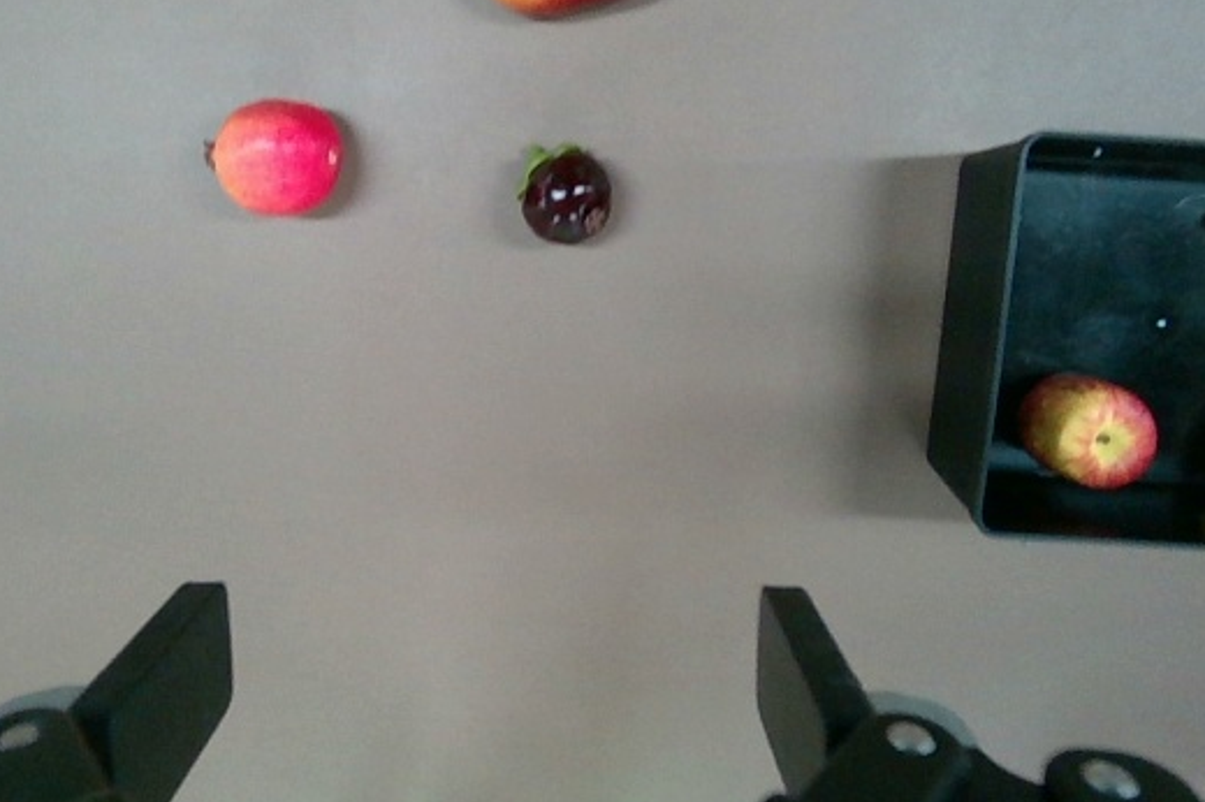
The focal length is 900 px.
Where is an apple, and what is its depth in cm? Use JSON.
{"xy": [1085, 427], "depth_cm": 56.0}
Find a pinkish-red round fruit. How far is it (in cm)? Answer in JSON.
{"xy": [276, 149], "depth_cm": 55.0}
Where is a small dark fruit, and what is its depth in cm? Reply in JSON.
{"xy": [566, 188], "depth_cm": 56.7}
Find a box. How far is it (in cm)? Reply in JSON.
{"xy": [1090, 265], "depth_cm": 61.2}
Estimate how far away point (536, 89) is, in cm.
60.9
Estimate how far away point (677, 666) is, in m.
0.663
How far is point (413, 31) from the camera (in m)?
0.606
